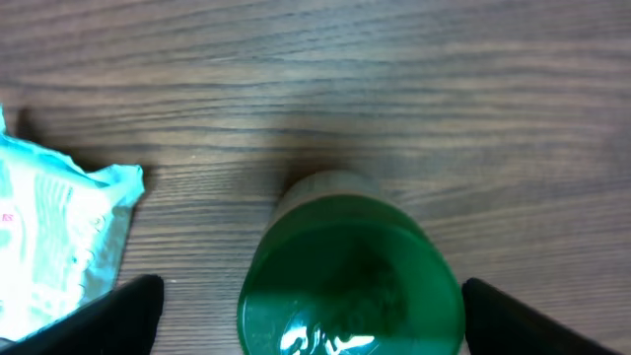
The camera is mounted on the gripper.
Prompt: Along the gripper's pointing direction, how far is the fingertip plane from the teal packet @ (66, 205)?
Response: The teal packet @ (66, 205) is 52 millimetres ahead.

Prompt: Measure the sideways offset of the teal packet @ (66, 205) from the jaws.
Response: 111 millimetres left, more or less.

